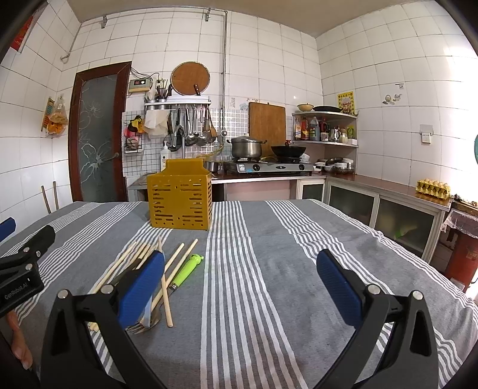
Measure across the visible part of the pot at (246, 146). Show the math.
True span ≈ 17.1 cm
Edge pixels: (246, 136), (246, 158)
Apparent span = 158 − 136 = 22 px
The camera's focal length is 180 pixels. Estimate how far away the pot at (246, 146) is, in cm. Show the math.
Distance from the camera = focal length × true span / apparent span = 180 × 17.1 / 22 = 139.9 cm
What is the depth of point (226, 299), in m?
0.209
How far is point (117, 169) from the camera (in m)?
1.397
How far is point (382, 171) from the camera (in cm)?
137.6
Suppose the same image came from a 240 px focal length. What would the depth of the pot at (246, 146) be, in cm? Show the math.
Distance from the camera = focal length × true span / apparent span = 240 × 17.1 / 22 = 186.5 cm
